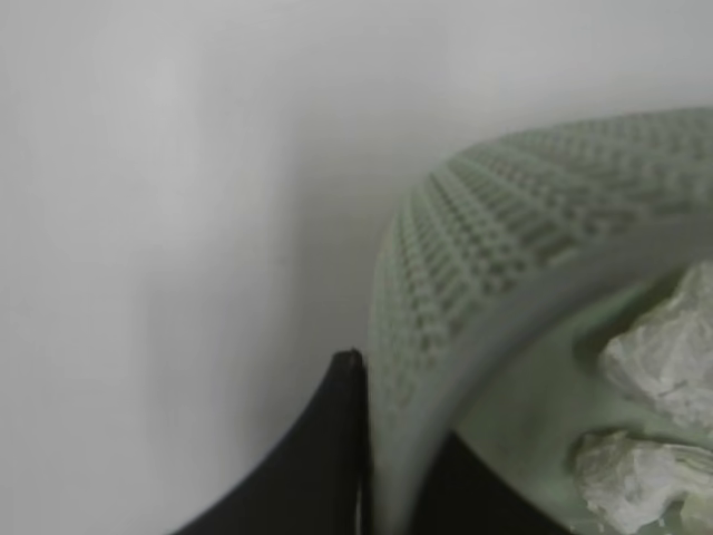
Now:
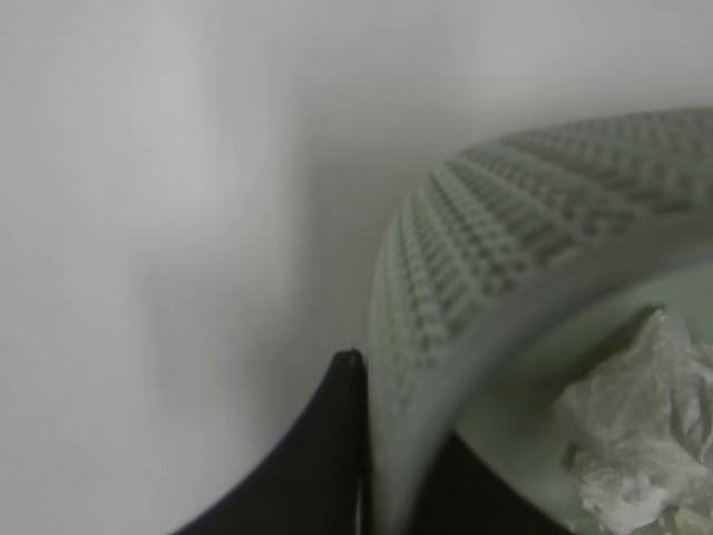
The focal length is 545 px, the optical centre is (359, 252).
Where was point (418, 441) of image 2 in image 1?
on the gripper
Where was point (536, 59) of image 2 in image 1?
out of view
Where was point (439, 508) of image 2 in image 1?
on the gripper
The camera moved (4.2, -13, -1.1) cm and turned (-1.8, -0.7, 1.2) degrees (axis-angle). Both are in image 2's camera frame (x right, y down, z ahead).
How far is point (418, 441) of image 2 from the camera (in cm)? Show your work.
Match in image 1: it moves with the camera, so can't triangulate
Estimated depth ~ 8.3 cm
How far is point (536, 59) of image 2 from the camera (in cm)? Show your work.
Match in image 1: out of view, so can't triangulate
Estimated depth ~ 15.6 cm
